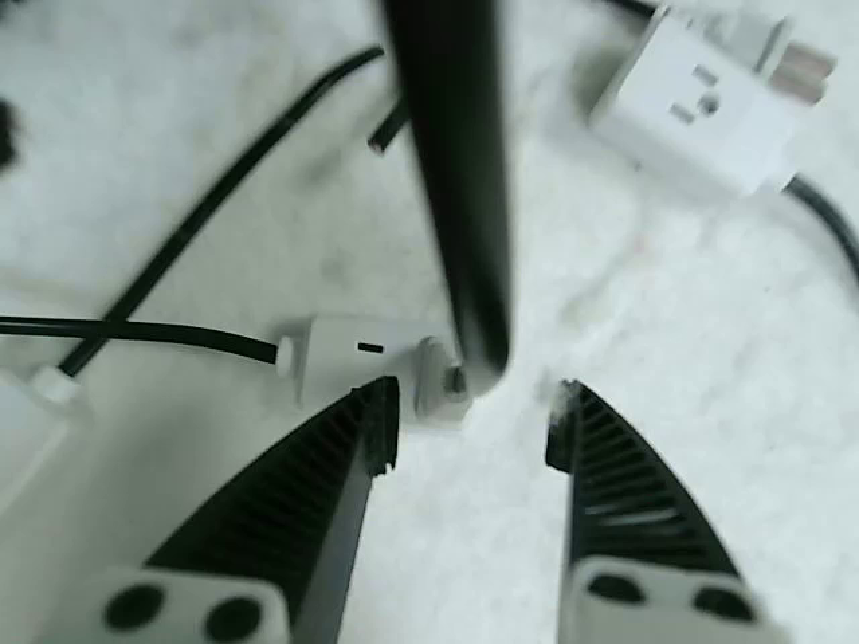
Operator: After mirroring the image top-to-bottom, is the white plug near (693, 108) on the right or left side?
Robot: Right.
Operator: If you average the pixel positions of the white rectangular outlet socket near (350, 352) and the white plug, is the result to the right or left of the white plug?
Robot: Left.
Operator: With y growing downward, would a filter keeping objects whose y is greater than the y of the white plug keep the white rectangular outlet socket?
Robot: Yes.
